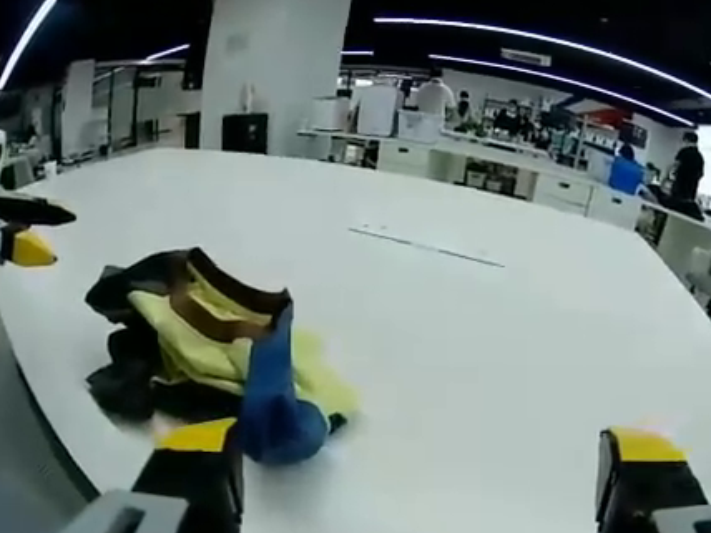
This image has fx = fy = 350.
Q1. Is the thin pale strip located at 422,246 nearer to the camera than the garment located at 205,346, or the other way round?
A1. garment

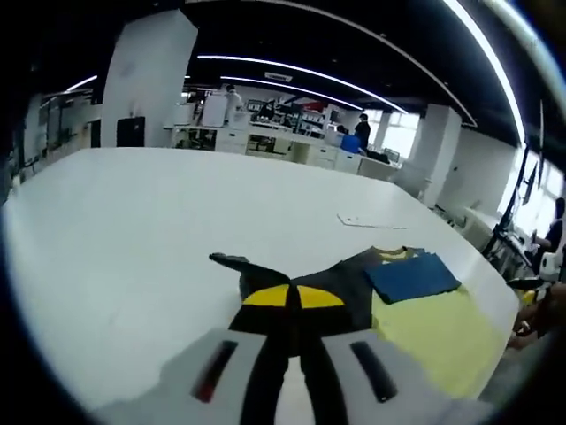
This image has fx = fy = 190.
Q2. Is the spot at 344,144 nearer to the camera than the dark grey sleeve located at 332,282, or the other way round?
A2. dark grey sleeve located at 332,282

